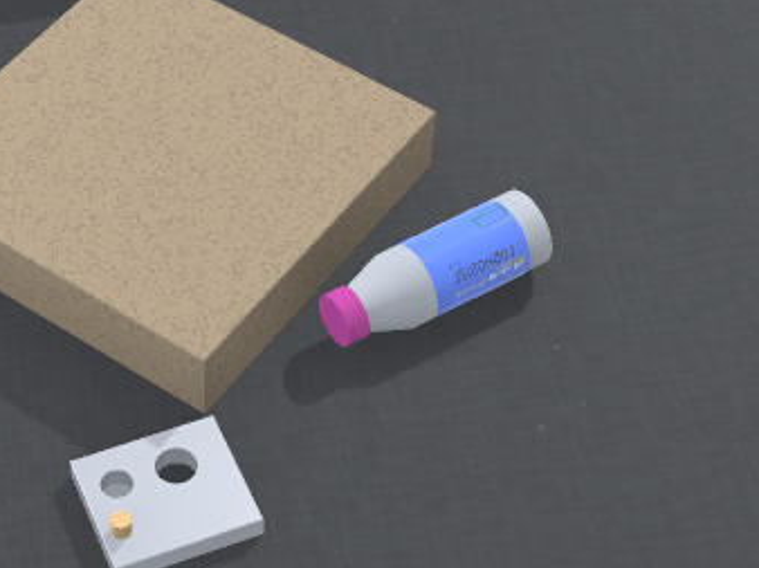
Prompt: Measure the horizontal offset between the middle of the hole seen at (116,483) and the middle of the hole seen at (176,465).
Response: 32 millimetres

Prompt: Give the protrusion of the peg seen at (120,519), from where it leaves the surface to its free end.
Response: 10 millimetres

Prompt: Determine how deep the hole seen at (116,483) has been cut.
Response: 12 millimetres

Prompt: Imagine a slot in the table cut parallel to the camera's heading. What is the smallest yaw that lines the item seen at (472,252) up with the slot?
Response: 52°

